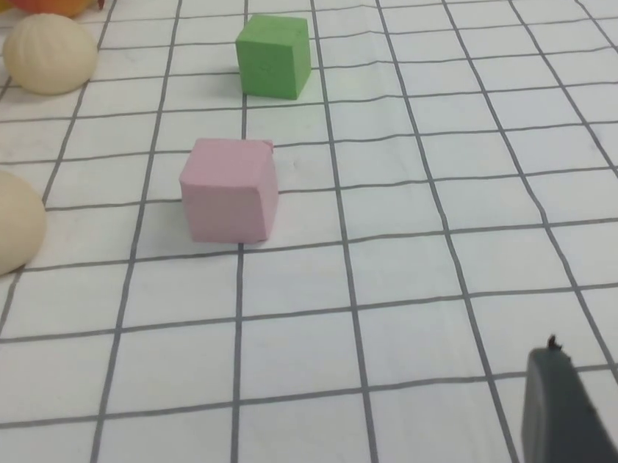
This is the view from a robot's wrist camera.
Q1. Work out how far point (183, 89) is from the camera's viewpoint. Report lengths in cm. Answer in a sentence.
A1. Measured from the camera, point (183, 89) is 41.6 cm away.

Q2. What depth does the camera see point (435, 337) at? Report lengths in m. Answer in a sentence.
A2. Point (435, 337) lies at roughly 0.265 m from the camera.

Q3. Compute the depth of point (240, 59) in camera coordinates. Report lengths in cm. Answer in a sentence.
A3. The camera is separated from point (240, 59) by 39.2 cm.

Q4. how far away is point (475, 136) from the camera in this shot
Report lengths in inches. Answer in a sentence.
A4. The range from the camera to point (475, 136) is 14.3 in.

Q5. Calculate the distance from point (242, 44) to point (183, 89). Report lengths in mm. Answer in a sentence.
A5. The vector from point (242, 44) to point (183, 89) has a length of 53 mm.

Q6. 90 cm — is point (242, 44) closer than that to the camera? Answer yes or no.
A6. Yes

